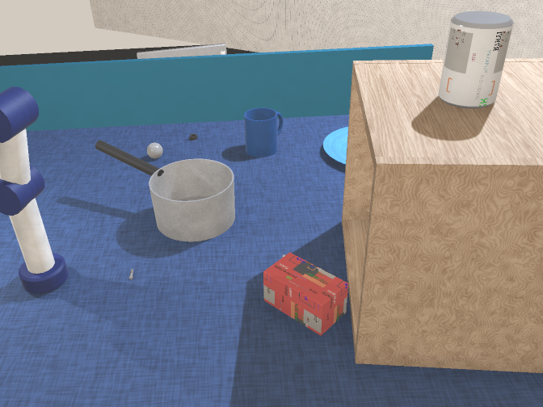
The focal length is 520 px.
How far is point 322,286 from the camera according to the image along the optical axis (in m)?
0.81

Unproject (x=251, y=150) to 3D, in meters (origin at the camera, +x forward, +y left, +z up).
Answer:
(1.310, 0.050, 0.133)

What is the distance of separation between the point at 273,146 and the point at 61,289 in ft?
2.05

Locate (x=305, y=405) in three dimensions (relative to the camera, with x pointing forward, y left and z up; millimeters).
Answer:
(711, -46, -273)

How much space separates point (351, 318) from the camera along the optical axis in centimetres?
83.7

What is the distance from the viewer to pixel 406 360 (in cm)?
76.0

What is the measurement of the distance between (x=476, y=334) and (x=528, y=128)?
0.28m

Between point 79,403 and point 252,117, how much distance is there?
821 millimetres

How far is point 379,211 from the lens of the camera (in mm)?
624

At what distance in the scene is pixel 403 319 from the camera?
2.351 feet

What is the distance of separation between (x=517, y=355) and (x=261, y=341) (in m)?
0.36

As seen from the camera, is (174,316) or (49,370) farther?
(174,316)

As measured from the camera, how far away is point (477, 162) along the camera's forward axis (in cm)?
58.8

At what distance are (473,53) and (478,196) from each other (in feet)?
0.63

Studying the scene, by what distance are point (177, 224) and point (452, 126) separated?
543 millimetres

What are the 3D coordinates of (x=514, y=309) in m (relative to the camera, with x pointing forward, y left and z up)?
(0.695, -0.313, -0.137)

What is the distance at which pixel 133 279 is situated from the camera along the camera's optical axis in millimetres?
928

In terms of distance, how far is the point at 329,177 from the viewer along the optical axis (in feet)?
4.01

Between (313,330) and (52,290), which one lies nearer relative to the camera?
(313,330)

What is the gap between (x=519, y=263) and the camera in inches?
25.76
